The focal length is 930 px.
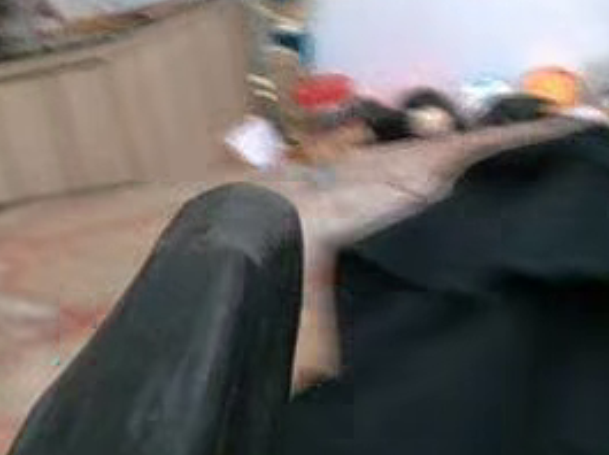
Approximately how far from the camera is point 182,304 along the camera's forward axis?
0.229ft

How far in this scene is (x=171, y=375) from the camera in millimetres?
63

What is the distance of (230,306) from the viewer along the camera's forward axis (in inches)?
2.75

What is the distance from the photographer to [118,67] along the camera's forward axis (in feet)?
3.57

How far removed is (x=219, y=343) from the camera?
0.07 meters

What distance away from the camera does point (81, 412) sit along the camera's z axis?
0.06 meters

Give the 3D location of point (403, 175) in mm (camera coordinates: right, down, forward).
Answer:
(94, -49, 860)

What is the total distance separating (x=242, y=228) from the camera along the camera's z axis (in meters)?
0.08

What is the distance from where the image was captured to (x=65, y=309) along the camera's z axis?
0.73 m

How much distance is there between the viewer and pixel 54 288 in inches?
30.84
